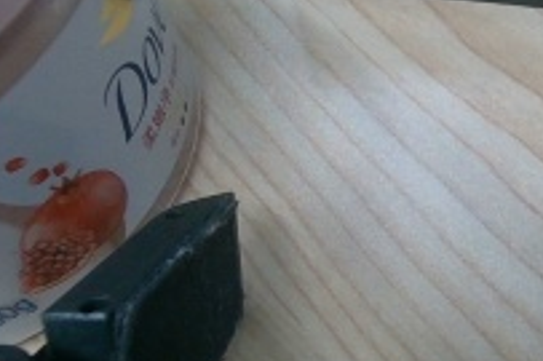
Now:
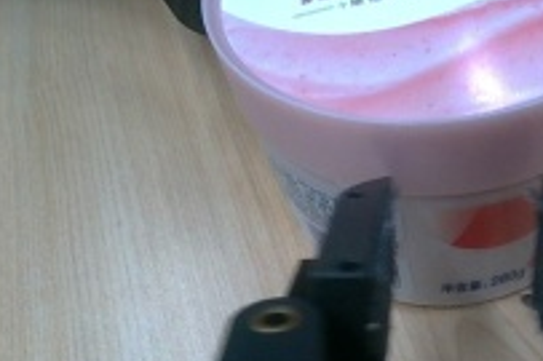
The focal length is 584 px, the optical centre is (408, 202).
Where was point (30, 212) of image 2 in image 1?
out of view
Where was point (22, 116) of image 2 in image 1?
out of view
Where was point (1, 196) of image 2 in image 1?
out of view
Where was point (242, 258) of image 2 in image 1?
out of view
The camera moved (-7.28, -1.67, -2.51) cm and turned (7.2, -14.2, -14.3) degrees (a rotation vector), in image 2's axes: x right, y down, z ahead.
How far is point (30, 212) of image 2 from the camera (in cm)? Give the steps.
Match in image 1: out of view, so can't triangulate
Depth: about 18.0 cm
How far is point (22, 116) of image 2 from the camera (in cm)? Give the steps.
Match in image 1: out of view, so can't triangulate
Depth: about 20.7 cm
